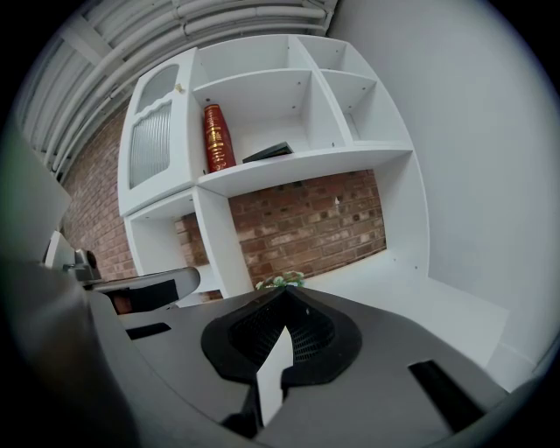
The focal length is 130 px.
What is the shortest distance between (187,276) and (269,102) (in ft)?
1.960

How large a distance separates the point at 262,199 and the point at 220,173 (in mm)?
313

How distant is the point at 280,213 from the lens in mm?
595

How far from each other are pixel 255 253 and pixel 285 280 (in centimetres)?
21.4

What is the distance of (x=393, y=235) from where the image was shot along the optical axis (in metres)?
0.531

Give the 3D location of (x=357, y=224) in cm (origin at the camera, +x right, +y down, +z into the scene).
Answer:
(37.2, 0.1, 63.2)

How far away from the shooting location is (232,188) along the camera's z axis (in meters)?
0.396

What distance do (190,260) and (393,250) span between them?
1.017 m

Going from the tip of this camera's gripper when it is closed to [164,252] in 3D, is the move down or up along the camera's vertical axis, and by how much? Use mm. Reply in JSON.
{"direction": "down", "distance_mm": 51}

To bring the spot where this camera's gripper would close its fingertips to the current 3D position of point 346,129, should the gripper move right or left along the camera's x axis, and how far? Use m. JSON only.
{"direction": "right", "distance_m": 0.172}

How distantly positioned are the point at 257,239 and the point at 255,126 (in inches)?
20.06

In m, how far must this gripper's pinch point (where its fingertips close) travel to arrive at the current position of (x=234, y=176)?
0.283

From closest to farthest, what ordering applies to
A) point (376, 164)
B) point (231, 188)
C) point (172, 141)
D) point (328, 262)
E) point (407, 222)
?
point (172, 141) → point (231, 188) → point (407, 222) → point (376, 164) → point (328, 262)

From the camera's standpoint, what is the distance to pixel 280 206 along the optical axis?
592 millimetres

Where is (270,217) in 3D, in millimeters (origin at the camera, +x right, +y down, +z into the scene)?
(-65, -31, 592)

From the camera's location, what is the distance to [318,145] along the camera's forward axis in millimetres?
447

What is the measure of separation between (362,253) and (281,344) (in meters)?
0.577

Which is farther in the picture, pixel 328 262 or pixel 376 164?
pixel 328 262

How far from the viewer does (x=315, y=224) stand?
612 millimetres

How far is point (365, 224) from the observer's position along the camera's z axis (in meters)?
0.636

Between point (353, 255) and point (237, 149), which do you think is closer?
point (237, 149)

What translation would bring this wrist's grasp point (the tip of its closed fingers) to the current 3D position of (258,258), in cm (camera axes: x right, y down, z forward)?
(-11.8, 10.8, 49.3)

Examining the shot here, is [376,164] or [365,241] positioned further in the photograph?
[365,241]

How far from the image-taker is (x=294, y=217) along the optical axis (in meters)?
0.601

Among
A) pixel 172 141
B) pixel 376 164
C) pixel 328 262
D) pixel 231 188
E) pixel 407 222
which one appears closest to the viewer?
pixel 172 141

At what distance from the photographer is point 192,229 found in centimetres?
56.3

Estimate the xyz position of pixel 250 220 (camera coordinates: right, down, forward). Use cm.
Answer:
(-15.6, -1.5, 58.5)
